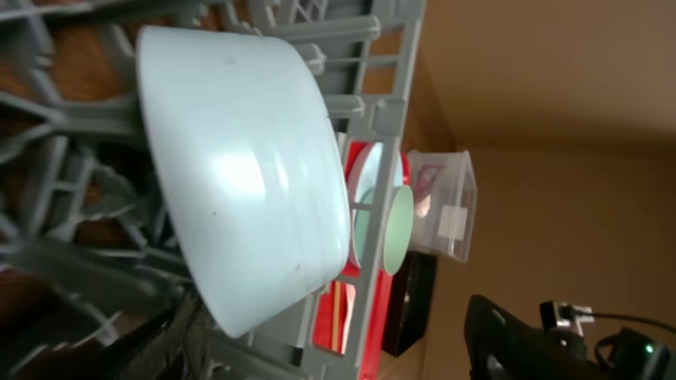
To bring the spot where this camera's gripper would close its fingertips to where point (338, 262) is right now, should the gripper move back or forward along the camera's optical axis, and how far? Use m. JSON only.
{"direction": "forward", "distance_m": 0.030}

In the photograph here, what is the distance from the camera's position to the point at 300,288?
117 mm

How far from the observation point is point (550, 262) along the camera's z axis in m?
0.968

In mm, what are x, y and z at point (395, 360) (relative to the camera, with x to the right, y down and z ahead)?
(123, 366, 735)

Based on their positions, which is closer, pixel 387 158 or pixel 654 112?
pixel 387 158

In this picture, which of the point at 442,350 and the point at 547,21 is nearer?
the point at 547,21

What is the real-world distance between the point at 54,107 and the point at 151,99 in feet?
0.274

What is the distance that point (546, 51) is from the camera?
581 millimetres

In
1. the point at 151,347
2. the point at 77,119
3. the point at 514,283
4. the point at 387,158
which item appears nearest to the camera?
the point at 151,347

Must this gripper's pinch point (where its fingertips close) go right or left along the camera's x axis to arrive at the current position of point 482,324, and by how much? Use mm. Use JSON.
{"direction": "right", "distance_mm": 36}

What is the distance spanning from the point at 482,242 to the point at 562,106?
469mm

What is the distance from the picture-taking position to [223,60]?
0.098m

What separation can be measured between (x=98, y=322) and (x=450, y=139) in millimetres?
996

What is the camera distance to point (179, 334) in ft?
0.255

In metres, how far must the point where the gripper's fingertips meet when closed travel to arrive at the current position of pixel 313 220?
0.030

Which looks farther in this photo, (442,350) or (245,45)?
(442,350)

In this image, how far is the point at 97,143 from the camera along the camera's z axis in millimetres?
149

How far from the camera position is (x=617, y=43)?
20.97 inches

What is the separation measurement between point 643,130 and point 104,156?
1.032 m

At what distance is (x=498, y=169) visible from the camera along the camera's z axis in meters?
1.078

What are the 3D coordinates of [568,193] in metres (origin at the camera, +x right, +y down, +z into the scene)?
(0.662, 0.008, 0.978)

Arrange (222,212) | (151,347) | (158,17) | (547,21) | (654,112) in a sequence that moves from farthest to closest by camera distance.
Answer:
(654,112) > (547,21) > (158,17) > (222,212) > (151,347)

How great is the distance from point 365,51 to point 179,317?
9.57 inches

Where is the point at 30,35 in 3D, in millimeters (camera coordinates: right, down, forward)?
(-112, -57, 124)

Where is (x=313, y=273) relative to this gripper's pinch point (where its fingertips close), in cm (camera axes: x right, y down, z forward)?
(-0.8, -0.5, 2.2)

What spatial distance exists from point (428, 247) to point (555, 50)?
39.7 centimetres

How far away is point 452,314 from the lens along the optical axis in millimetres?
1069
